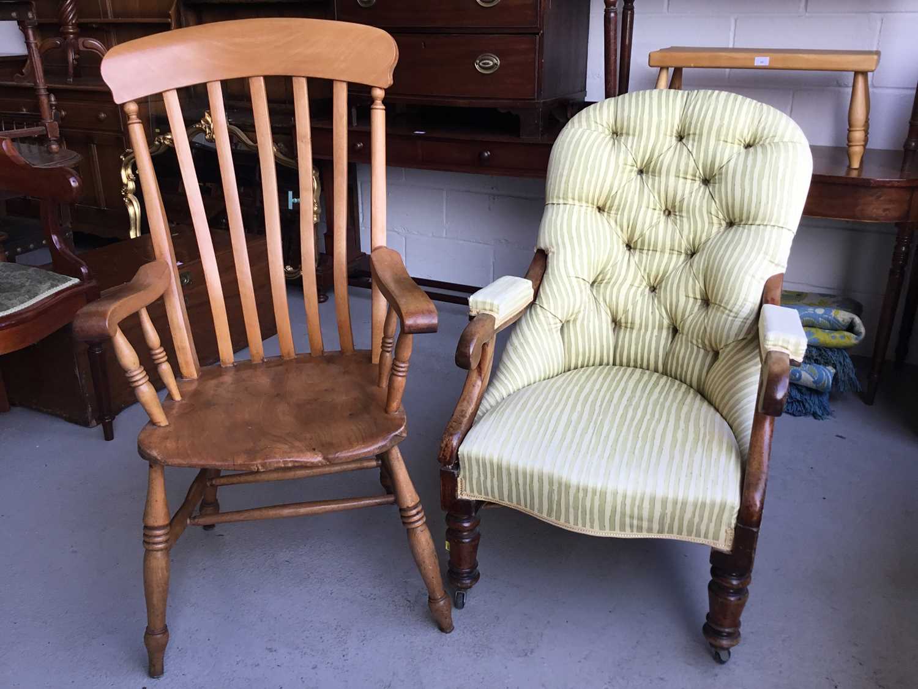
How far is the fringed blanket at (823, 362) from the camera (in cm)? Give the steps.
Opposite edges: (821, 293), (823, 419)
Real span ≈ 38.7 cm
Apparent span = √((823 - 821)² + (419 - 293)²) = 126 px
Focal length ≈ 770 px
Distance = focal length × real span / apparent span = 770 × 38.7 / 126 = 236.5 cm
